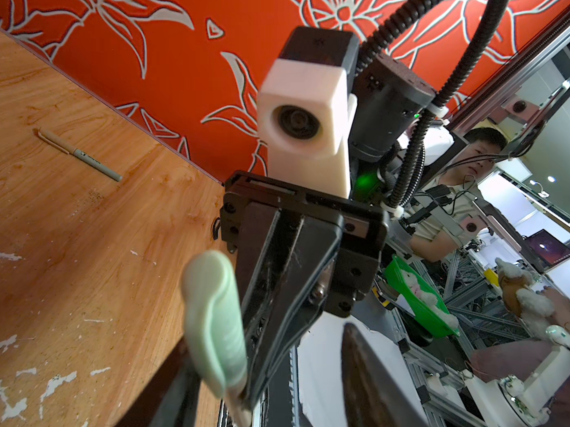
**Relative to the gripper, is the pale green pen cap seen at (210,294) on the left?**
yes

